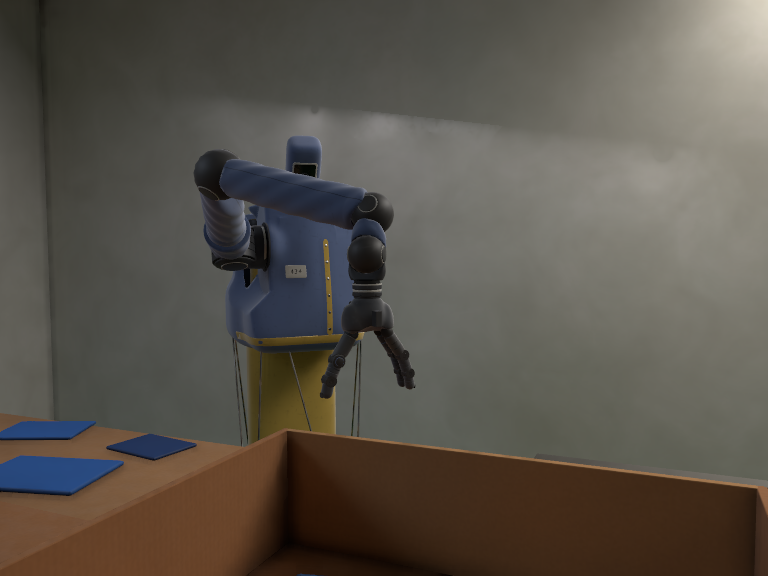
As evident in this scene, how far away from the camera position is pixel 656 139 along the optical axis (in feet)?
9.112

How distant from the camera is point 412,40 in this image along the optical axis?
10.447ft

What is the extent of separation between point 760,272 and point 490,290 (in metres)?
1.122

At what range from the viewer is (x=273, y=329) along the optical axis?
2.047 m

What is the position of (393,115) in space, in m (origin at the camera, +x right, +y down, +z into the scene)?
(0.047, -0.860, 3.246)

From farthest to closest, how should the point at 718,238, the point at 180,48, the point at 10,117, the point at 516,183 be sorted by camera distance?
the point at 10,117 > the point at 180,48 > the point at 516,183 > the point at 718,238

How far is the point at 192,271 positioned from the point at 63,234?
3.459 feet

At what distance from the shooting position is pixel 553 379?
9.866 feet

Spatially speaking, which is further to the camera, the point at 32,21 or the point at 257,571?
the point at 32,21

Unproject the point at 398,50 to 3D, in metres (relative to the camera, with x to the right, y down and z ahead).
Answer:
(0.072, -1.172, 3.216)

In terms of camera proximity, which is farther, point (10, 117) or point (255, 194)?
point (10, 117)

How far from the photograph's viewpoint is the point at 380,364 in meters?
3.352

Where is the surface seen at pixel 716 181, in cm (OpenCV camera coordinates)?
(137.6, -44.1, 269.6)

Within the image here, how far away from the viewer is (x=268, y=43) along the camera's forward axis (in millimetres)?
3507

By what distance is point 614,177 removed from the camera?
2.853 m

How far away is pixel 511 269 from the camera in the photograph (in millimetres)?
3055

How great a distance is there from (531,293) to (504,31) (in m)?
1.216

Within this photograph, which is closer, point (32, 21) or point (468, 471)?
point (468, 471)

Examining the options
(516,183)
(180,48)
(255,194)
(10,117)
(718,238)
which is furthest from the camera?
(10,117)

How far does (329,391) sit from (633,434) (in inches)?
81.10

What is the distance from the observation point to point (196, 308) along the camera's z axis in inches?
149.65

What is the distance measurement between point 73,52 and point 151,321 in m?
1.761

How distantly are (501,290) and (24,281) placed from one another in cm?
300.0
